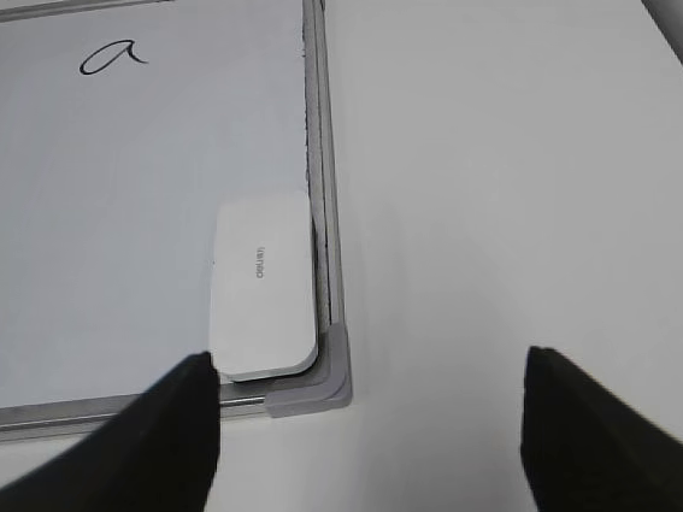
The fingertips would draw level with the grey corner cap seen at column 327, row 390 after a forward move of 17.8cm.
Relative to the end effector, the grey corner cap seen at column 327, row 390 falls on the left.
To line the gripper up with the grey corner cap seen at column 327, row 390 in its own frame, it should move 2.1cm to the left and 13.0cm down.
